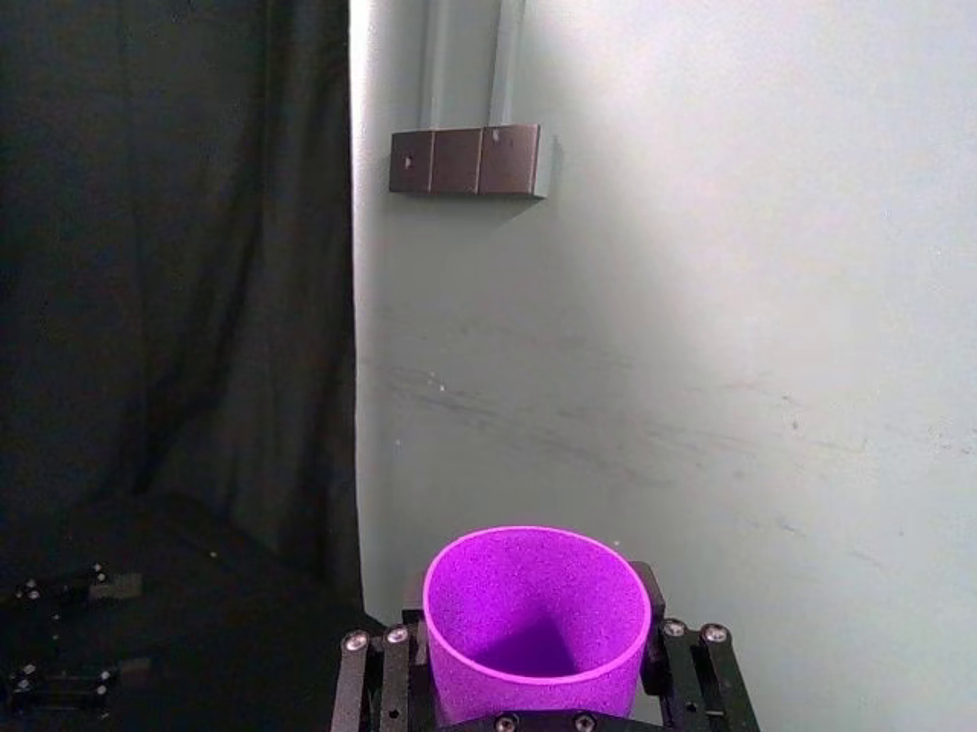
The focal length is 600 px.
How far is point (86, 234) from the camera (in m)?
0.760
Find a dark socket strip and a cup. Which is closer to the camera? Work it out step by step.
Dark socket strip: pixel (467, 160), depth ≈ 83.5 cm
Cup: pixel (532, 609), depth ≈ 16.2 cm
Comparison: 16.2 < 83.5
Answer: cup
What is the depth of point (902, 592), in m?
0.599
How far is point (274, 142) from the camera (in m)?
0.893
